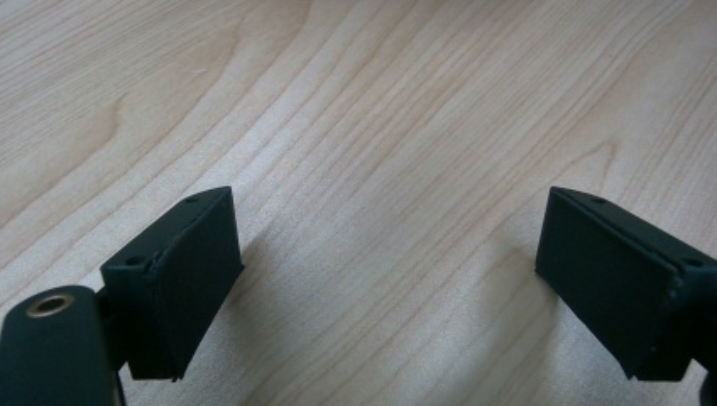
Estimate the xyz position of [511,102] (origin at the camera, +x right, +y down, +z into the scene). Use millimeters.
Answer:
(53, -34, 125)

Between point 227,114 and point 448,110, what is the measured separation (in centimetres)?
7.5

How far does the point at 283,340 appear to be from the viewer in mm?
93

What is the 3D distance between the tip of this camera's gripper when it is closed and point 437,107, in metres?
0.04

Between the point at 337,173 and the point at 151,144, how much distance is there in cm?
6.2

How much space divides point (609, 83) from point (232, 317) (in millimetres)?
145

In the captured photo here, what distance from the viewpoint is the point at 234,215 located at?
0.09 meters

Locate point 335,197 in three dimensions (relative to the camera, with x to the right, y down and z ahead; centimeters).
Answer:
(-0.6, -0.2, 11.0)

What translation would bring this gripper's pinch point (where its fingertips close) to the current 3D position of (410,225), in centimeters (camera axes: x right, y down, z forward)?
(0.5, 0.0, -0.6)

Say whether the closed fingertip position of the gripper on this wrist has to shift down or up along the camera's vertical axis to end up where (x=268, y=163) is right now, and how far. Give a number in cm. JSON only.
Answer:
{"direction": "up", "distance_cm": 1.9}

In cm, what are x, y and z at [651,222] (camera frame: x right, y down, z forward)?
(8.6, 0.6, 10.6)

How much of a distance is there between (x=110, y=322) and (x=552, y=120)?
13.1cm

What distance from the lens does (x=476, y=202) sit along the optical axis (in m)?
0.11

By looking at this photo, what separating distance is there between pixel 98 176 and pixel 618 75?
0.18 m

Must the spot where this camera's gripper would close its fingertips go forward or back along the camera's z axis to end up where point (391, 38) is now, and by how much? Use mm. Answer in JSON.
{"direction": "forward", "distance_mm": 26}

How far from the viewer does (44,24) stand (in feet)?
0.47

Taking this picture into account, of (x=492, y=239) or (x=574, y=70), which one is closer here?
(x=492, y=239)

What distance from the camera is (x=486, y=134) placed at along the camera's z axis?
0.12m

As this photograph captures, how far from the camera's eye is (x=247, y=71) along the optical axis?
0.13 m

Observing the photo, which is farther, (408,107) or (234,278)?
(408,107)

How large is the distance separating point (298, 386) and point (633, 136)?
12.8 cm

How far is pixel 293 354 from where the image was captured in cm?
9.2

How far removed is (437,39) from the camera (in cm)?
13.8

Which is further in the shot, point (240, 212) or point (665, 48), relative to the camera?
point (665, 48)

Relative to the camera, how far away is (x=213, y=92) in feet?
0.42
